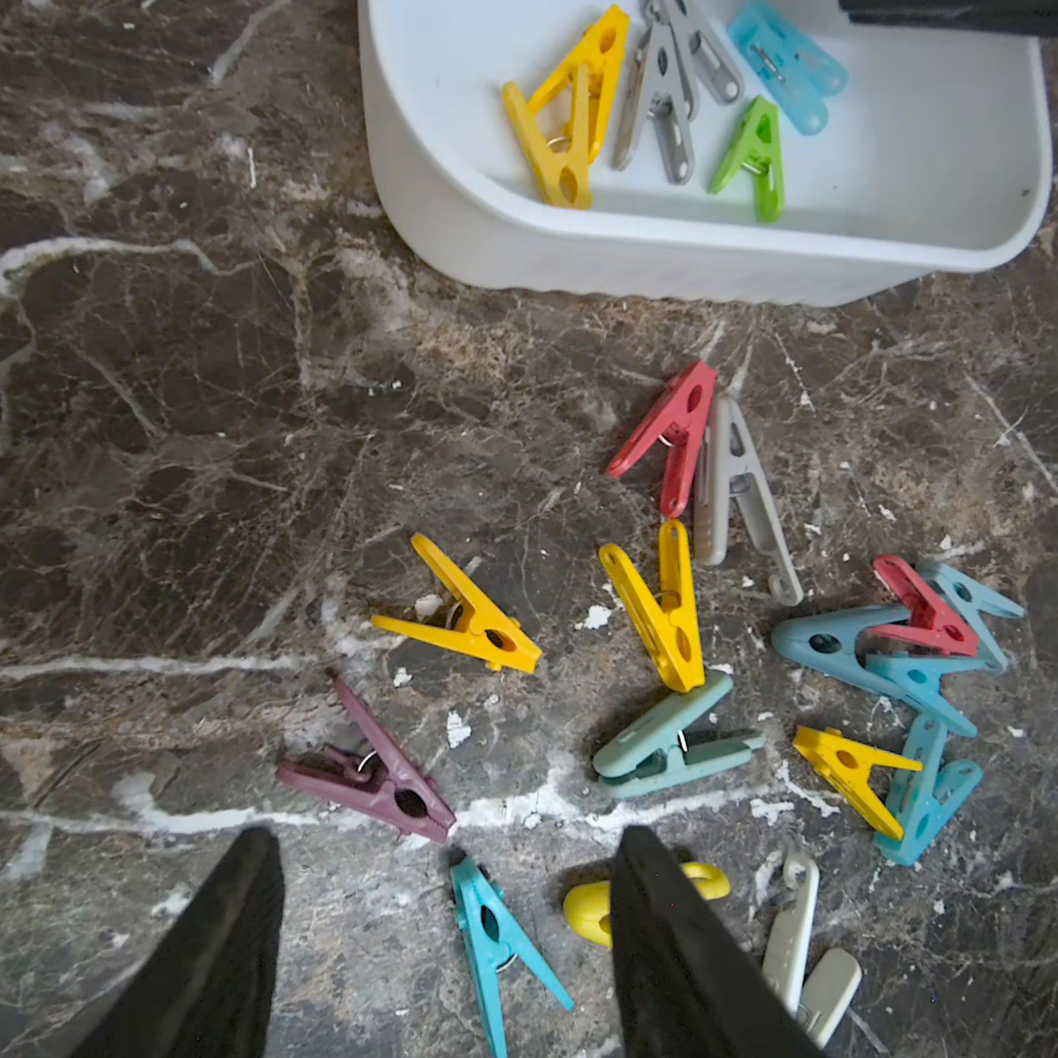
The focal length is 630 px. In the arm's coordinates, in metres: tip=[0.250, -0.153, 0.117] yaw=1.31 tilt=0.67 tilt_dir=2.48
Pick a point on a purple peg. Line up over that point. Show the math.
Purple peg: pixel (377, 776)
Going straight down, the gripper lands at: (340, 729)
Error right in the image ≈ 0.011 m
Error up in the image ≈ -0.013 m
Image right, in the arm's axes = (cos(yaw), sin(yaw)) = (cos(1.31), sin(1.31)) = (0.258, 0.966)
Image up, in the arm's axes = (-sin(yaw), cos(yaw)) = (-0.966, 0.258)
Move = error right · image right + error up · image up = 0.011 · (0.258, 0.966) + (-0.013) · (-0.966, 0.258) = (0.015, 0.007) m
Target = tip + move = (0.250, -0.153) + (0.015, 0.007) = (0.265, -0.146) m
Distance to move = √(0.015² + 0.007²) = 0.017 m
Lined up already (within 0.02 m)? 0.017 < 0.02, so yes
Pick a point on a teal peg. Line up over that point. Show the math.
Teal peg: pixel (501, 939)
Going straight down, the gripper lands at: (340, 729)
Error right in the image ≈ 0.049 m
Error up in the image ≈ -0.060 m
Image right, in the arm's axes = (cos(yaw), sin(yaw)) = (cos(1.31), sin(1.31)) = (0.258, 0.966)
Image up, in the arm's axes = (-sin(yaw), cos(yaw)) = (-0.966, 0.258)
Move = error right · image right + error up · image up = 0.049 · (0.258, 0.966) + (-0.060) · (-0.966, 0.258) = (0.071, 0.032) m
Target = tip + move = (0.250, -0.153) + (0.071, 0.032) = (0.321, -0.121) m
Distance to move = √(0.071² + 0.032²) = 0.078 m
Lined up already (within 0.02 m)? 0.078 ≥ 0.02, so no
